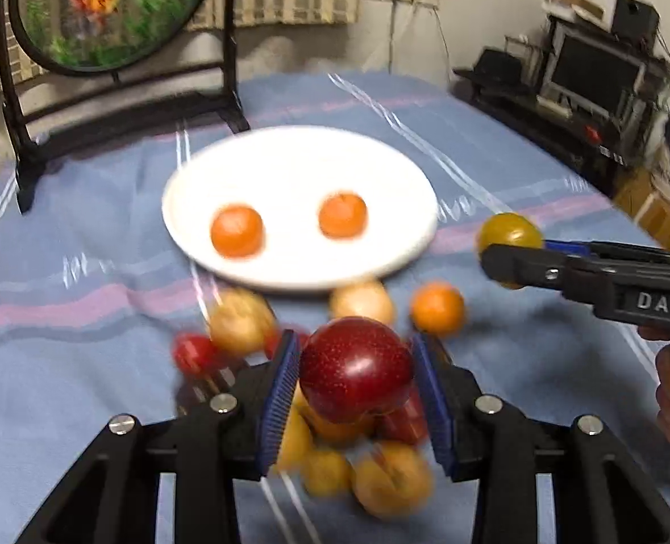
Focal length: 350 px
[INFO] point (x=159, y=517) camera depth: 14.1 cm
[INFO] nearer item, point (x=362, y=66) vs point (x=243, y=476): Point (x=243, y=476)
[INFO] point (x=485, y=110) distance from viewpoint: 115.1 cm
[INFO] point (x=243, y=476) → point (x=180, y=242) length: 21.6 cm
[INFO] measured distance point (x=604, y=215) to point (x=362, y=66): 105.2 cm
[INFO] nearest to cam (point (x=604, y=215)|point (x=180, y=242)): Point (x=180, y=242)
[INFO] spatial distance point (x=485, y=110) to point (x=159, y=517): 143.1 cm
